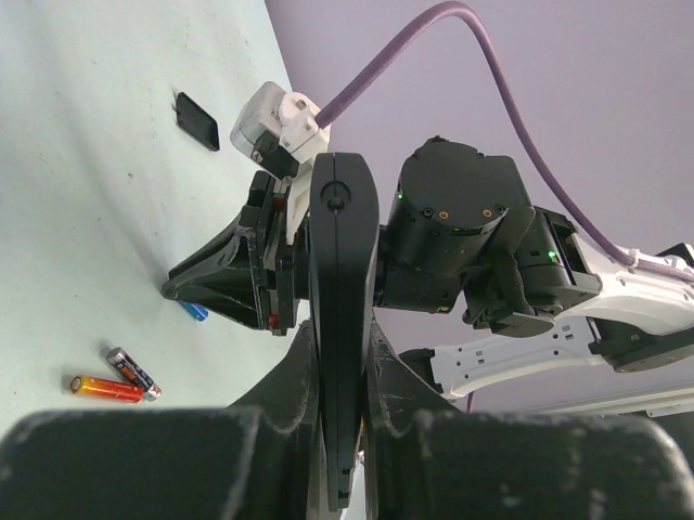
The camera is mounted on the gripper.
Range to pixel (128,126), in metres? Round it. about 0.32m
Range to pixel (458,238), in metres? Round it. about 0.21m
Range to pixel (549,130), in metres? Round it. about 0.78m
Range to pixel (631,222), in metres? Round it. about 0.78m
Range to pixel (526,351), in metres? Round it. about 0.49m
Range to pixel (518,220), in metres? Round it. about 0.23m
